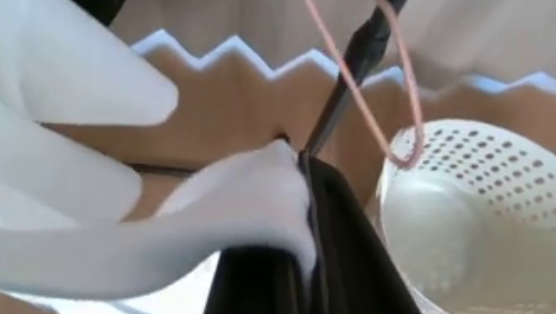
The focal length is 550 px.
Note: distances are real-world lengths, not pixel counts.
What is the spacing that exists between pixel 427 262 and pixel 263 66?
0.629 m

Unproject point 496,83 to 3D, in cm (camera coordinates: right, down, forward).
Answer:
(57.4, -19.0, 149.4)

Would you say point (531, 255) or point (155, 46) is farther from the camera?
point (155, 46)

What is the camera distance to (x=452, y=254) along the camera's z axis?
1312 mm

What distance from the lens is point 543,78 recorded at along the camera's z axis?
1.451 meters

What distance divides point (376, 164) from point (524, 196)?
13.62 inches

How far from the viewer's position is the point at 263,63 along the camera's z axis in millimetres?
1432

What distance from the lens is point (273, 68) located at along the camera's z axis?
141.2 centimetres

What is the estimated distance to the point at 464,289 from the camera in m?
1.262

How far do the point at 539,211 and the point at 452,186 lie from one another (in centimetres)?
21.5

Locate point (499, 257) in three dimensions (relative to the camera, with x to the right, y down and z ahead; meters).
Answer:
(0.502, 0.229, 1.255)

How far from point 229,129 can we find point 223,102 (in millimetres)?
74

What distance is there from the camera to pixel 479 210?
132.5cm

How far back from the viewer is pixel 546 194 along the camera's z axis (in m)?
1.143

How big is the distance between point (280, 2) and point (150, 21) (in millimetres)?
319

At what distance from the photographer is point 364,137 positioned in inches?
55.42

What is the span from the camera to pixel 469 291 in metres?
1.258

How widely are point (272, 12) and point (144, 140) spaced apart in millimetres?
430

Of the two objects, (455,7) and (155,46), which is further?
(155,46)

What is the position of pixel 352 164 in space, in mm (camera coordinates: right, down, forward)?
(186, 21, 1380)
